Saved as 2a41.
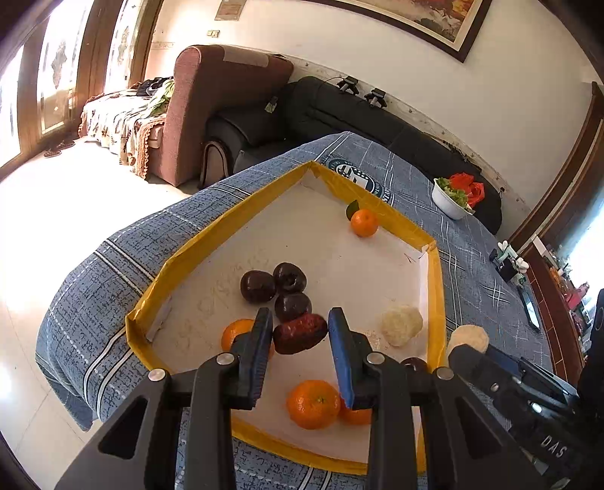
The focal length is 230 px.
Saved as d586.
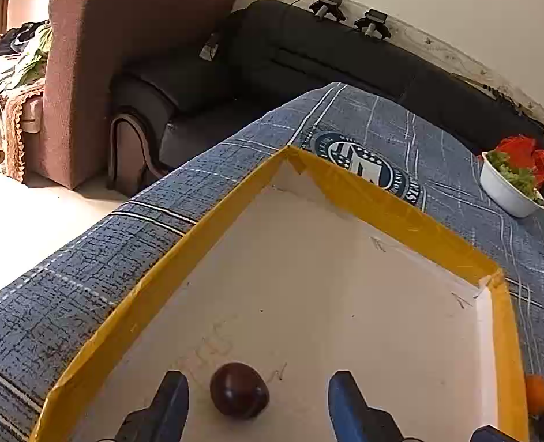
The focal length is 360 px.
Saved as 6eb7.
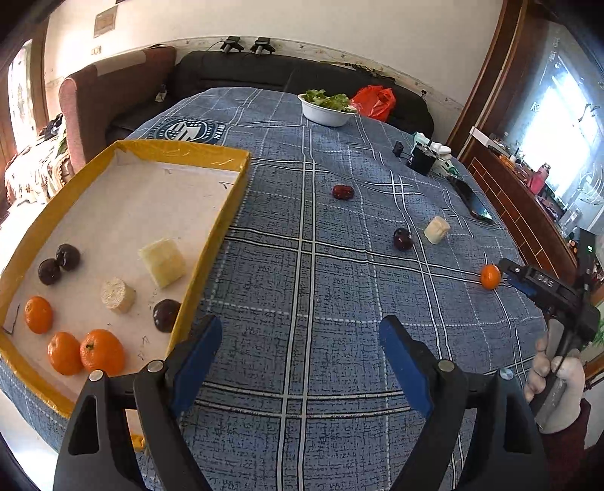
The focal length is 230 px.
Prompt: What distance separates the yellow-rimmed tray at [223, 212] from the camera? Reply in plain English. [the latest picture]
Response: By my estimate, the yellow-rimmed tray at [223, 212] is 19.4 cm from the camera.

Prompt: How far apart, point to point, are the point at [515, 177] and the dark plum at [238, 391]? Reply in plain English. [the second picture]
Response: distance from the point at [515, 177] to the dark plum at [238, 391] is roughly 59.9 cm

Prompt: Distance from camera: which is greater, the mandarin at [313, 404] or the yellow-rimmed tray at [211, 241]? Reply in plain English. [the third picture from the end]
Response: Between the mandarin at [313, 404] and the yellow-rimmed tray at [211, 241], the more distant from the lens is the yellow-rimmed tray.

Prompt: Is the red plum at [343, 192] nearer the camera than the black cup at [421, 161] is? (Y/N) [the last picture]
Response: Y

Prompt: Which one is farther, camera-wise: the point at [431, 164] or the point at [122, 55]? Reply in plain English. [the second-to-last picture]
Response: In terms of distance to the camera, between the point at [431, 164] and the point at [122, 55] the larger belongs to the point at [122, 55].

